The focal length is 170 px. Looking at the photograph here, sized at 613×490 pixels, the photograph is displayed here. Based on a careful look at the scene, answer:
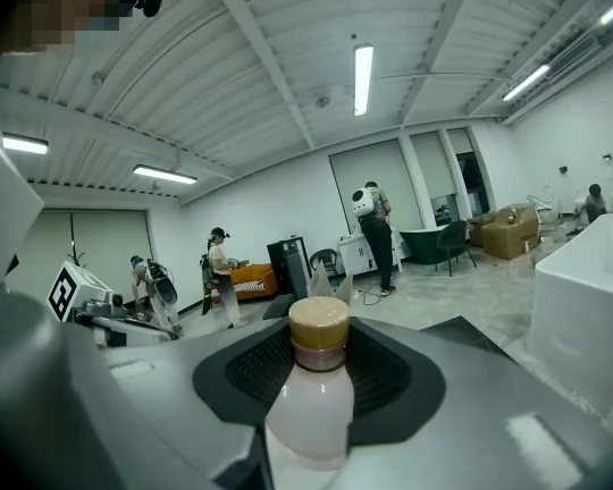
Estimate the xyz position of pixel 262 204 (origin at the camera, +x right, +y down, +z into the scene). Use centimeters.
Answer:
(-94.4, -85.3, 359.8)

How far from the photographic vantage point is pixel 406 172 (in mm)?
3002

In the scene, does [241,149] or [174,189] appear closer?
[241,149]

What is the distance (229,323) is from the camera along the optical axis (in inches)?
100.69

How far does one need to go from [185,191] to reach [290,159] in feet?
8.915

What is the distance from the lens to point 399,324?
1.399 metres

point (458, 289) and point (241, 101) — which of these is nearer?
point (458, 289)

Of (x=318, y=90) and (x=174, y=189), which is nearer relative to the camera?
(x=318, y=90)

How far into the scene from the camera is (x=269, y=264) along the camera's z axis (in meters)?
3.516

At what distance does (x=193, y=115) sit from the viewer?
1.624 metres

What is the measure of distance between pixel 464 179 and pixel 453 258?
194.4cm

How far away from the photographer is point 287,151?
3.174 m

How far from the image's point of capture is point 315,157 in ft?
10.757

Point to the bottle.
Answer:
(308,400)

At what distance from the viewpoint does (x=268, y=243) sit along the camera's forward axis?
11.994ft

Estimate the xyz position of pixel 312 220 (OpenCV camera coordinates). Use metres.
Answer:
(0.121, -0.490, 3.418)

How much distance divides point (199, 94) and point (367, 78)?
1849mm

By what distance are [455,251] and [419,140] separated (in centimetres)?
245.3
